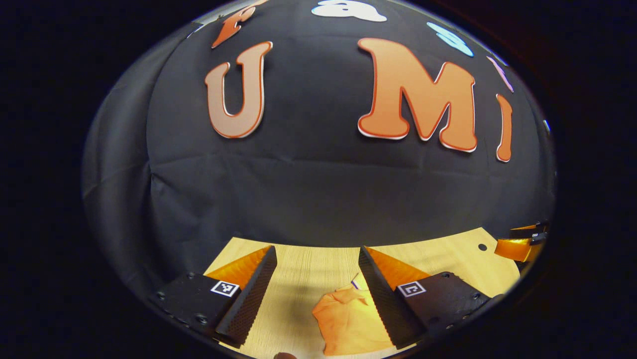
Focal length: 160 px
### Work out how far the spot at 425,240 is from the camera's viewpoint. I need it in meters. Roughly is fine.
0.46

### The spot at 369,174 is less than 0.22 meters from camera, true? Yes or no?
no

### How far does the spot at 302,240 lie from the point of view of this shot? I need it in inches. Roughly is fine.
19

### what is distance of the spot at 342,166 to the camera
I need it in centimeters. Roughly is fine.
37

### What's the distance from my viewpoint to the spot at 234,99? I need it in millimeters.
340

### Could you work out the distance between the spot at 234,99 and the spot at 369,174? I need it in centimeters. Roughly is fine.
43

